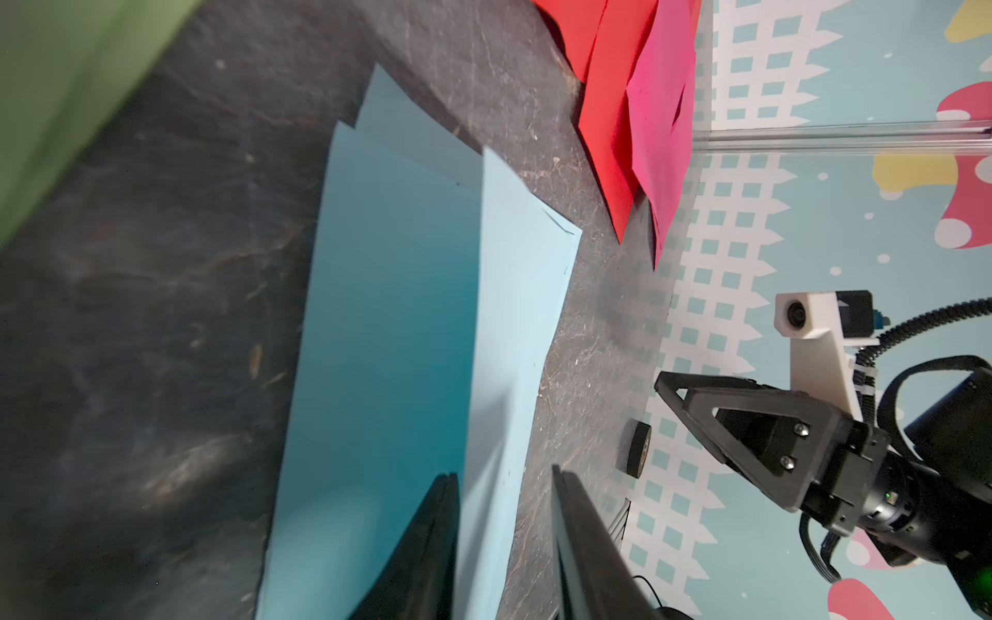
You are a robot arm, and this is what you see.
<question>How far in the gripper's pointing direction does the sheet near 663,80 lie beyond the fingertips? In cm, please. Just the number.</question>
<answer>28.7</answer>
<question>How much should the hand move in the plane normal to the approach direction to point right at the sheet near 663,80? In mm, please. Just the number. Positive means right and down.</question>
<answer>(141, -112)</answer>
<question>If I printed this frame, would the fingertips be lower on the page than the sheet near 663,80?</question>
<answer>yes</answer>
